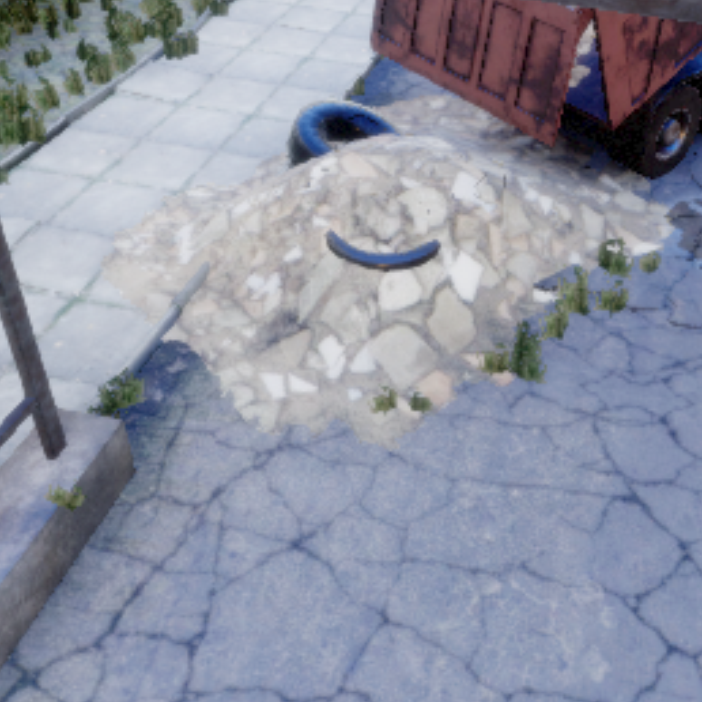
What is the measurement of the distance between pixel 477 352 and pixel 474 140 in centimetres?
398

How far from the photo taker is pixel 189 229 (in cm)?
981

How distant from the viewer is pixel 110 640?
6.70m

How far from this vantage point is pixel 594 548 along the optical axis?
6808 mm

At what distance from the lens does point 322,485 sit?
7.46 meters

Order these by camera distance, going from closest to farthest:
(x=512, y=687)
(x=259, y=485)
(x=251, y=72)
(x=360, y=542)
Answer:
(x=512, y=687) → (x=360, y=542) → (x=259, y=485) → (x=251, y=72)

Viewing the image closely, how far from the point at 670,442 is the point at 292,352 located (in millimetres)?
3539

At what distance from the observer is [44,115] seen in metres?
12.2

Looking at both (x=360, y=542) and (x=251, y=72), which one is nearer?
(x=360, y=542)

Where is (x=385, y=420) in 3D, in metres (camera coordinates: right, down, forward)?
(0.35, 0.55, 7.83)

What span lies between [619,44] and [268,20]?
797 centimetres

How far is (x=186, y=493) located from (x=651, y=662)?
3.71 meters

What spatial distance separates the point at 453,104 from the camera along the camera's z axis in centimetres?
1207

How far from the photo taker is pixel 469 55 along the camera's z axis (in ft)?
29.5

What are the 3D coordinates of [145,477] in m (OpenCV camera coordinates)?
(-1.50, 0.91, 7.67)

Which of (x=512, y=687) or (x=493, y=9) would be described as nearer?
(x=512, y=687)

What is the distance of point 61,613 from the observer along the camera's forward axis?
6.89 m

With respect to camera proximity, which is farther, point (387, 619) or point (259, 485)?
point (259, 485)

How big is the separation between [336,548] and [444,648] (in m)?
1.13

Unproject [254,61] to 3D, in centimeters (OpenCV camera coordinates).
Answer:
(-143, -445, 1335)

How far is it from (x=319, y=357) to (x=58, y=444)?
230cm

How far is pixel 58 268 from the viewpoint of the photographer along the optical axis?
9.68m

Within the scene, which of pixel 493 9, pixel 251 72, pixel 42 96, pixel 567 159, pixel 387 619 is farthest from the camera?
pixel 251 72
